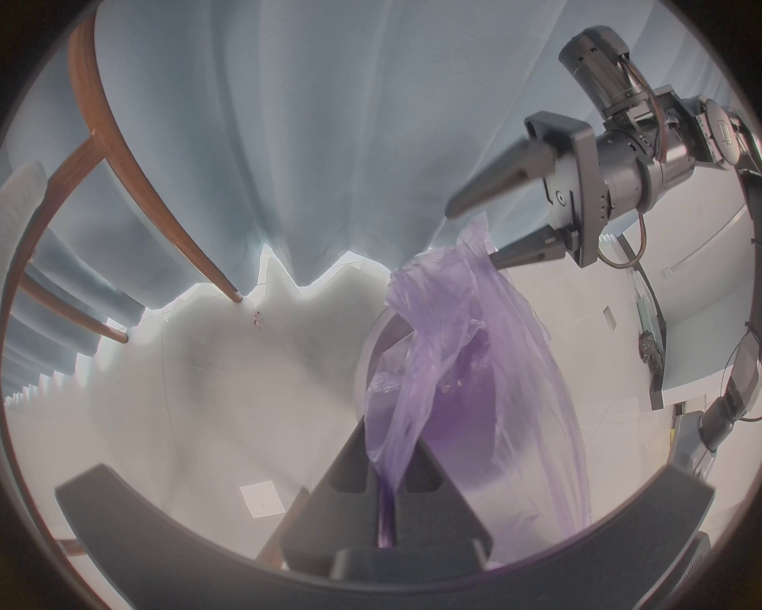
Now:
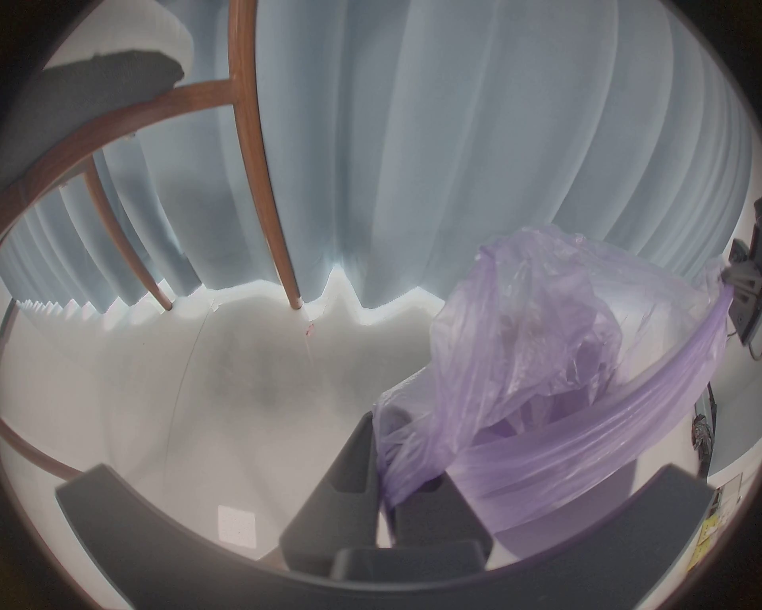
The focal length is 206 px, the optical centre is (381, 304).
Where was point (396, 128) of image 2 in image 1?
[273, 122]
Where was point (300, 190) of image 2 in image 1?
[200, 202]
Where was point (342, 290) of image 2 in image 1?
[276, 270]
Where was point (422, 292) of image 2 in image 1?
[353, 255]
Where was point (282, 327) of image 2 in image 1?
[231, 321]
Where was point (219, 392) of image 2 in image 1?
[201, 400]
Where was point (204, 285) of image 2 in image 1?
[148, 308]
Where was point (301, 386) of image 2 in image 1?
[265, 370]
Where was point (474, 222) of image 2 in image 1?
[389, 183]
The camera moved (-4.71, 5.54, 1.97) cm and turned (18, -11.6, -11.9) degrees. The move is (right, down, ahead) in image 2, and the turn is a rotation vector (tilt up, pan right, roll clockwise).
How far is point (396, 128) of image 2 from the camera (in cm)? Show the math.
Same point in image 1: (273, 122)
Lens distortion: too large to triangulate
Estimated depth ≈ 16.8 cm
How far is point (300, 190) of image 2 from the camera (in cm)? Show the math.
Same point in image 1: (200, 202)
Lens distortion: too large to triangulate
Estimated depth ≈ 23.8 cm
